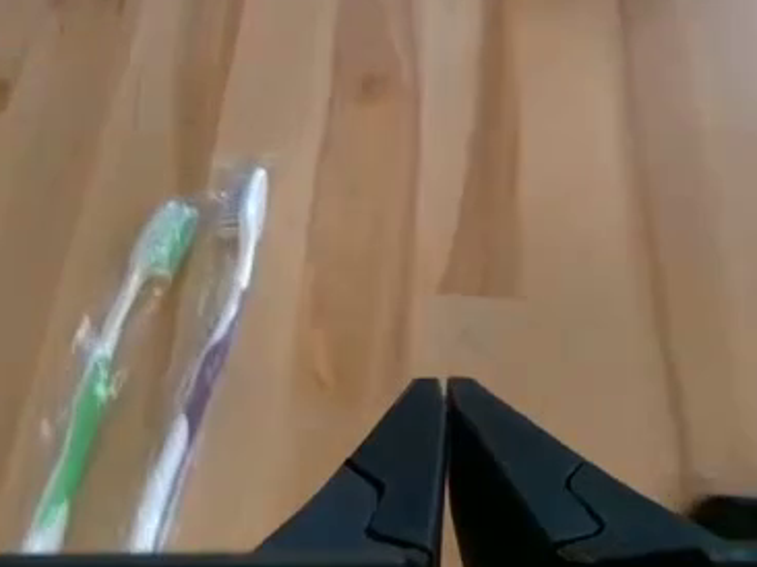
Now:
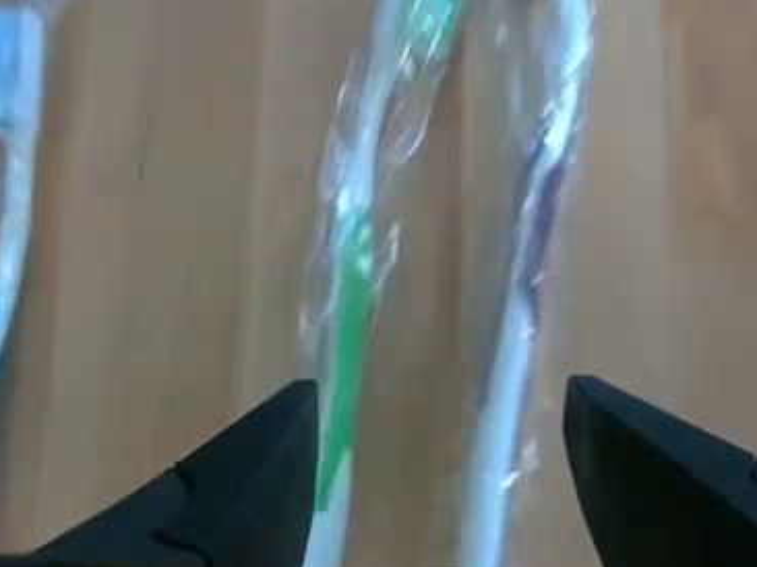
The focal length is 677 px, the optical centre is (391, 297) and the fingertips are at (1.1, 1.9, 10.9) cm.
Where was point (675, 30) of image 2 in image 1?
[310, 271]
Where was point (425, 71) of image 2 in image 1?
[156, 284]
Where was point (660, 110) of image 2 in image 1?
[287, 320]
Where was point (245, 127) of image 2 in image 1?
[43, 305]
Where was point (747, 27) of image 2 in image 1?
[345, 278]
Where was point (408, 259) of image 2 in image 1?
[129, 398]
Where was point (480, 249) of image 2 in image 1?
[169, 393]
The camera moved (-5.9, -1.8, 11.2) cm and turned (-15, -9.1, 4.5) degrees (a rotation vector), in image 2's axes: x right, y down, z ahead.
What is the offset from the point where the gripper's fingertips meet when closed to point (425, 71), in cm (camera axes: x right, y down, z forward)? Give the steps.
Match in image 1: (156, 284)
Lens distortion: small
Without the rotation = (156, 284) rotated by (15, 9.1, -4.5) degrees = (258, 120)
Parallax in x = 258 - 425 = -167 px
Pixels from centre = 258 - 391 = -133 px
Depth = (focal length × move right - pixels from centre × move ahead) / parallax = (677 × (-5.9) - (-133) × 11.2) / (-167) = (-3994.3 - (-1489.6)) / (-167) = -2504.7 / (-167) = 15.0 cm
Right of the camera = (x - centre x) × depth / focal length = (425 - 391) × 15.0 / 677 = 0.8 cm
Down from the camera = (y - centre y) × depth / focal length = (71 - 297) × 15.0 / 677 = -5.0 cm
From the fingertips = (right, down, depth) - fingertips = (0.8, -5.0, 15.0) - (1.1, 1.9, 10.9) = (-0.3, -6.9, 4.1) cm
Between the fingers? no
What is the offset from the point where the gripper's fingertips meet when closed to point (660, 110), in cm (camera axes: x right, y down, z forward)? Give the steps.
Match in image 1: (287, 320)
Lens distortion: small
Without the rotation = (287, 320) rotated by (15, 9.1, -4.5) degrees = (390, 145)
Parallax in x = 390 - 660 = -270 px
Pixels from centre = 390 - 391 = -1 px
Depth = (focal length × move right - pixels from centre × move ahead) / parallax = (677 × (-5.9) - (-1) × 11.2) / (-270) = (-3994.3 - (-11.2)) / (-270) = -3983.1 / (-270) = 14.8 cm
Right of the camera = (x - centre x) × depth / focal length = (660 - 391) × 14.8 / 677 = 5.9 cm
Down from the camera = (y - centre y) × depth / focal length = (110 - 297) × 14.8 / 677 = -4.1 cm
From the fingertips = (right, down, depth) - fingertips = (5.9, -4.1, 14.8) - (1.1, 1.9, 10.9) = (4.8, -6.0, 3.9) cm
Between the fingers? no
